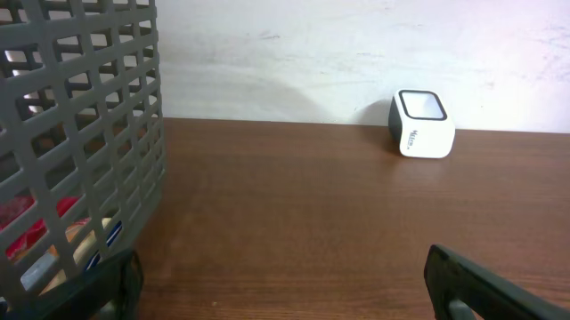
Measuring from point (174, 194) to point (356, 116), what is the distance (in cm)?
40.6

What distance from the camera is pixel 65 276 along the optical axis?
19.8 centimetres

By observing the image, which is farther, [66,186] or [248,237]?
[248,237]

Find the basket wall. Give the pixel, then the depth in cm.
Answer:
[81, 143], 19.6 cm

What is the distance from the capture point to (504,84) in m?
0.574

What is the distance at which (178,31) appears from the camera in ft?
1.806

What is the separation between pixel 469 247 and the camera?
12.94 inches

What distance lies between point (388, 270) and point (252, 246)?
0.480ft

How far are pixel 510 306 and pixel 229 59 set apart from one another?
585mm

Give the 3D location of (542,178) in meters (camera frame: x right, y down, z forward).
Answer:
(0.413, 0.028, 0.462)

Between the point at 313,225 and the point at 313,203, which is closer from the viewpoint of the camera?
the point at 313,225

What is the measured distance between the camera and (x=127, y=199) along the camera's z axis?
27.8cm

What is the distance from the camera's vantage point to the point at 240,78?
59.4cm

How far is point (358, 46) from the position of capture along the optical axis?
0.552m

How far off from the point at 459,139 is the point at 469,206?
237 millimetres

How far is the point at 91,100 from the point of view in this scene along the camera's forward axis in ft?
0.657

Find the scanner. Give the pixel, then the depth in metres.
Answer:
[420,125], 0.483 metres

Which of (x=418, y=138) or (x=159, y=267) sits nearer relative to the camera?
(x=159, y=267)

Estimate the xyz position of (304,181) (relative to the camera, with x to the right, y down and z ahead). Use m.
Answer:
(0.026, 0.031, 0.433)
